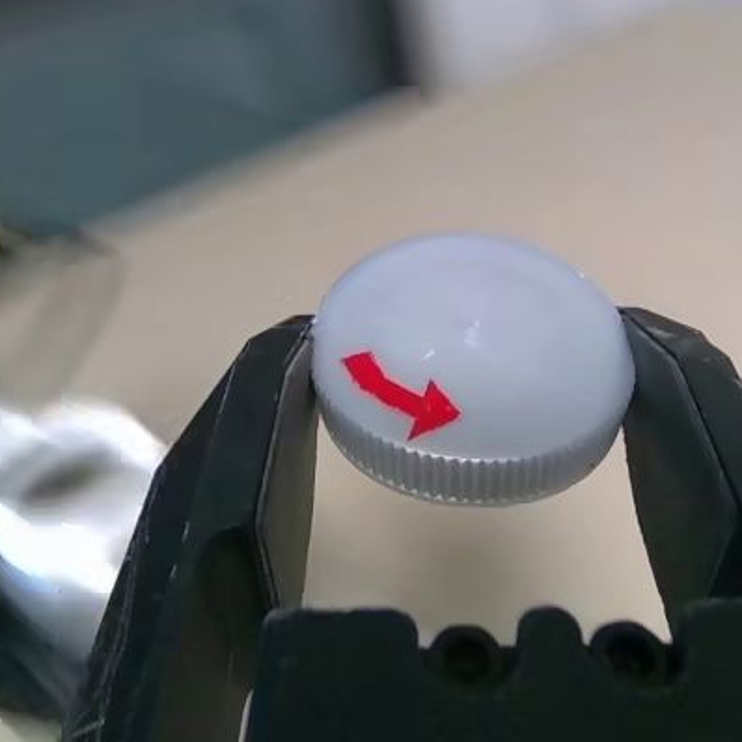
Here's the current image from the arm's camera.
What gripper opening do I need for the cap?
In reality, the cap is 5.2 cm wide.
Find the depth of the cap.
The cap sits 11.6 cm from the camera.
